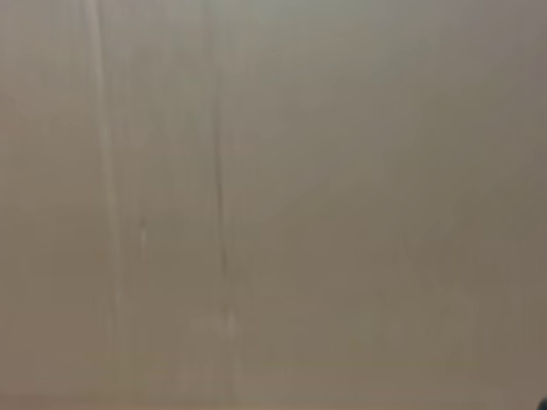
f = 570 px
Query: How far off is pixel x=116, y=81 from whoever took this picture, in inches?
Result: Pixel x=116, y=81 sits about 26 inches away.
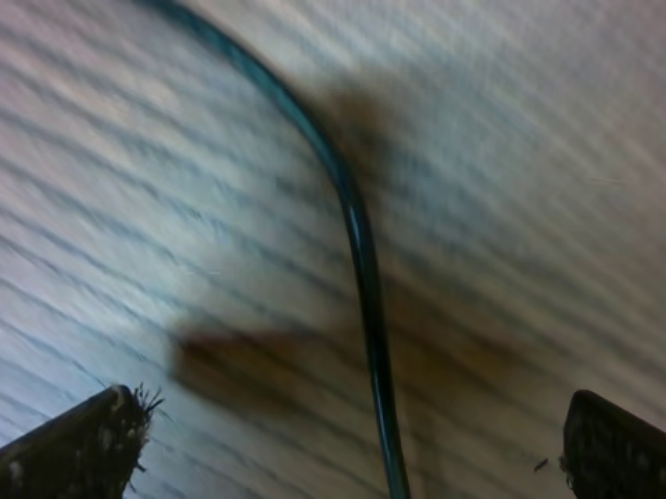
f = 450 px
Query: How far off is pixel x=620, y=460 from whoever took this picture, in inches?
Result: Pixel x=620, y=460 sits about 3 inches away.
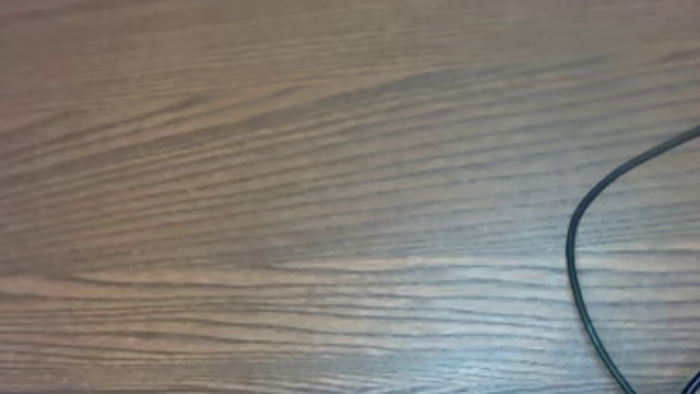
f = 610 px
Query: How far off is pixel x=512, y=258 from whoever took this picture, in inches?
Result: Pixel x=512, y=258 sits about 13 inches away.
